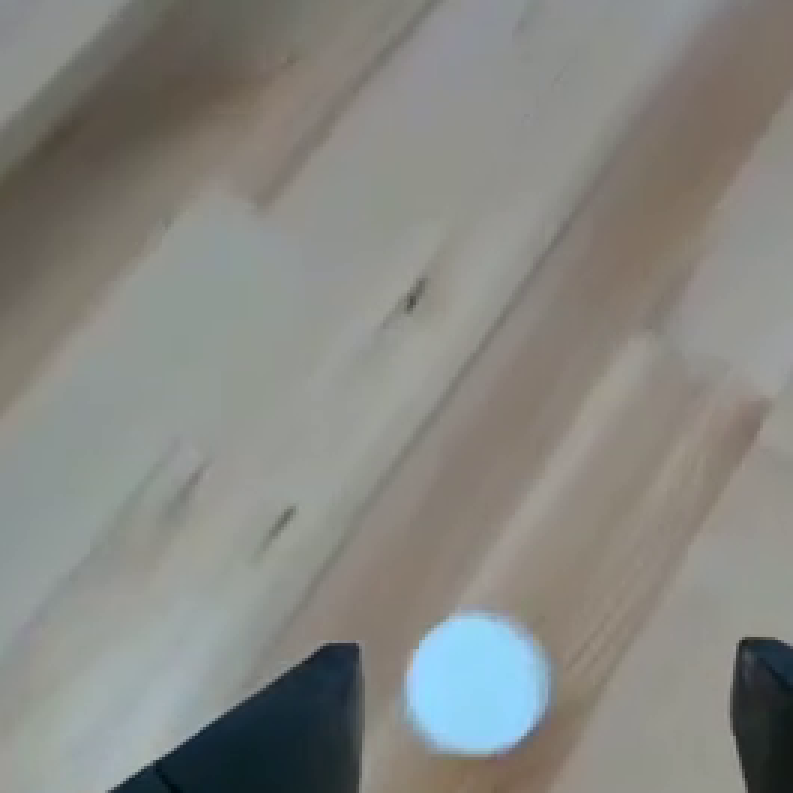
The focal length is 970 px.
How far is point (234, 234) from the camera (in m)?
0.28
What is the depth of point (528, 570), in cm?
25.4
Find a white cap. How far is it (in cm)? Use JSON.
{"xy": [480, 668], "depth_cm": 18.2}
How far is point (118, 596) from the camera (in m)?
0.25
